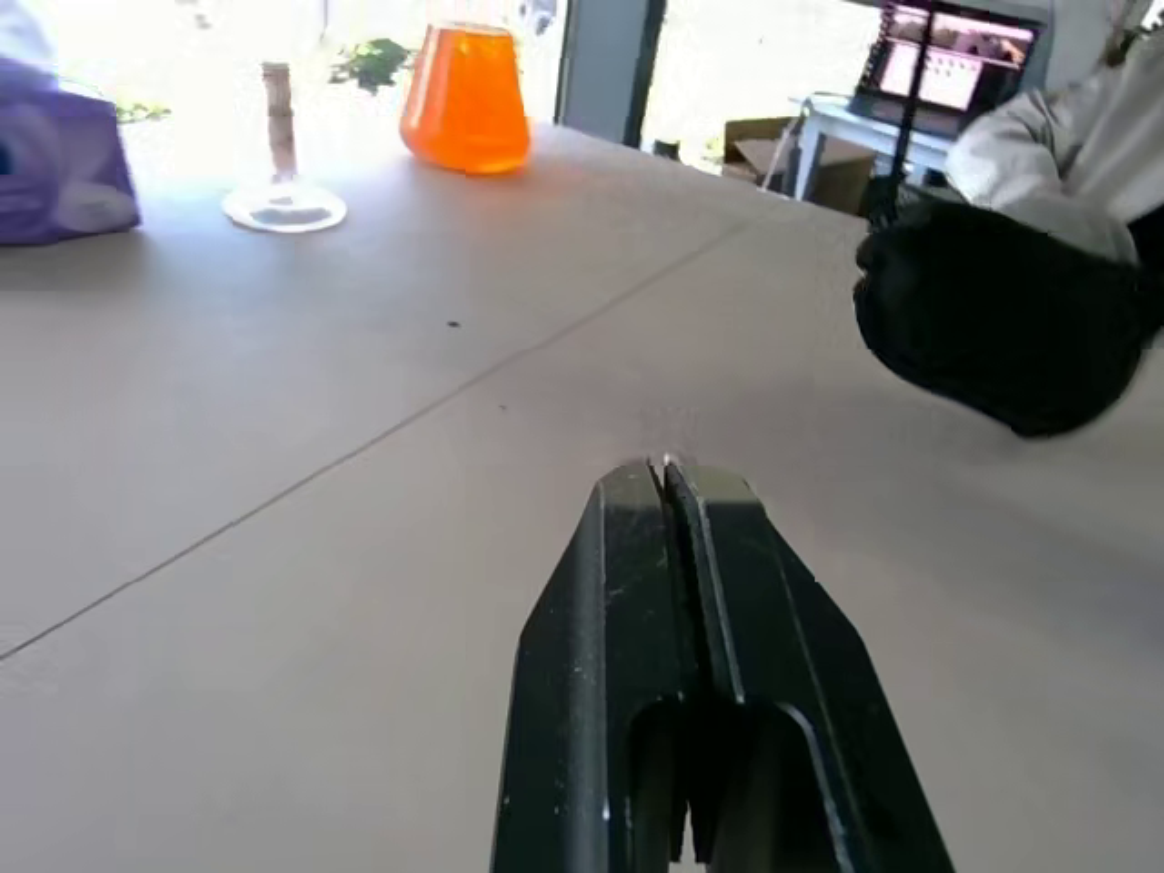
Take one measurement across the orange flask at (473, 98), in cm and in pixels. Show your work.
Actual size ≈ 8.4 cm
Edge pixels: (408, 98), (521, 98)
Apparent size = 521 - 408 = 113 px
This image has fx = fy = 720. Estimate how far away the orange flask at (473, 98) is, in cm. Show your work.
Depth = focal length * actual size / apparent size = 720 * 8.4 / 113 = 53.5 cm
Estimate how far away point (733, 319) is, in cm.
39.9
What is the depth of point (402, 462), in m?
0.253
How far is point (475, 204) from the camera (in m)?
0.499
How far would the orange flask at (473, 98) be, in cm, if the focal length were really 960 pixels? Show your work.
Depth = focal length * actual size / apparent size = 960 * 8.4 / 113 = 71.4 cm
